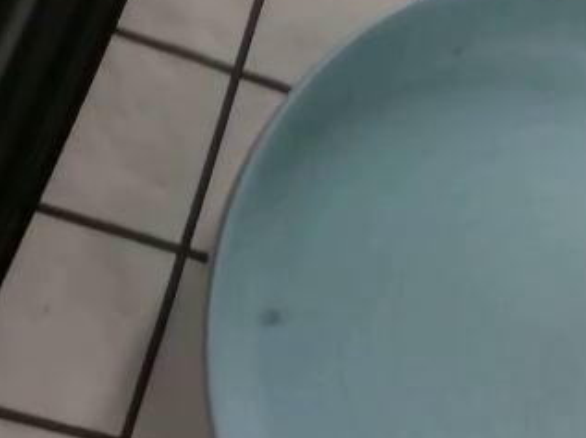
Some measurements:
> What's the distance from my viewpoint to point <324, 357>?
28.9 centimeters
> Depth of the light blue plate at <496, 302> from the viewer?
30.5 centimeters
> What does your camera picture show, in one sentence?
It shows part of a light blue plate on a pale tiled surface, with something dark at the upper left.
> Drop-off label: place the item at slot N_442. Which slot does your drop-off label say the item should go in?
Slot N_442
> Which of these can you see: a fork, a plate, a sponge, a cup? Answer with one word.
Plate
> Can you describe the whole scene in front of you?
A round, light blue plate fills the right side of the view, with a small dark spot on it. It rests on a surface of pale tiles with dark grout lines. A dark, straight-edged object runs along the upper left edge.
> Depth reading at point <474, 145>?
30.6 centimeters
